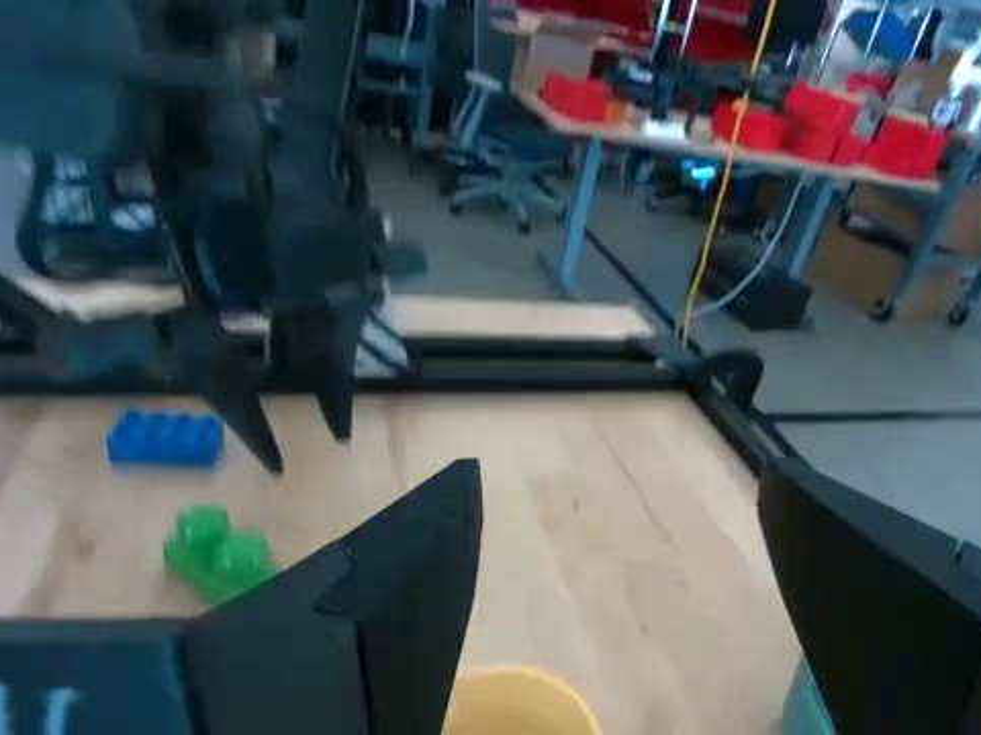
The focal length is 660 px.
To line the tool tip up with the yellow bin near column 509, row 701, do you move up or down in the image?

down

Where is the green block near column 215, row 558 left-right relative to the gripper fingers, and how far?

left by 194 millimetres

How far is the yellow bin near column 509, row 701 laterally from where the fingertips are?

left by 30 millimetres

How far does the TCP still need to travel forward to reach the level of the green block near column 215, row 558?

about 197 millimetres

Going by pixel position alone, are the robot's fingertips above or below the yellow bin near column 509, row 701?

above

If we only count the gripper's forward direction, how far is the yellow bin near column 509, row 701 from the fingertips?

about 113 millimetres

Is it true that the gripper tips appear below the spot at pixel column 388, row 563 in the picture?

no

